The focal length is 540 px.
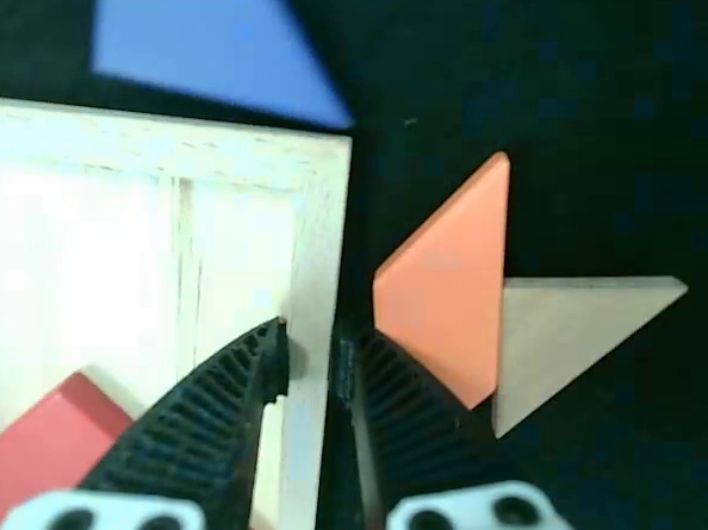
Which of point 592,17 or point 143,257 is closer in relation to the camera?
point 592,17

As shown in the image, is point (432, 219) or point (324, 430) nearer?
point (432, 219)

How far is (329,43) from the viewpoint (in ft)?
0.335

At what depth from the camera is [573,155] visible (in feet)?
0.361

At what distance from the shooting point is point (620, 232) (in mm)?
116

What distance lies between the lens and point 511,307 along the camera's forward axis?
0.119 m

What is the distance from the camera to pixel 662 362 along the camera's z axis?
126 mm

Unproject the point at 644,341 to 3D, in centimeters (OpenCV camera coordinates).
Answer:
(6.5, 1.7, 12.4)

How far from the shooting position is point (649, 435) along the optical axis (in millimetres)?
133

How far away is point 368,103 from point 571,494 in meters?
0.110

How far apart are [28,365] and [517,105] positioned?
0.413ft

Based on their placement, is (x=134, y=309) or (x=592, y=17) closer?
(x=592, y=17)

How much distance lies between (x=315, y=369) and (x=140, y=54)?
0.074 m

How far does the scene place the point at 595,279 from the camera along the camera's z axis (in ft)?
0.390

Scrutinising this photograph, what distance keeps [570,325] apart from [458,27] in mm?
67

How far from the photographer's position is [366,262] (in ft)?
0.392

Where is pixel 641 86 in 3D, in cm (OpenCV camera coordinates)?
(5.5, -3.4, 10.5)

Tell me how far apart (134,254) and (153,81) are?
0.038 m

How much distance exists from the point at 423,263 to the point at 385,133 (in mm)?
28

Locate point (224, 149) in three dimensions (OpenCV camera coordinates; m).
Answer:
(-0.026, -0.023, 0.108)

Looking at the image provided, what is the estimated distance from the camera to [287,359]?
0.392ft
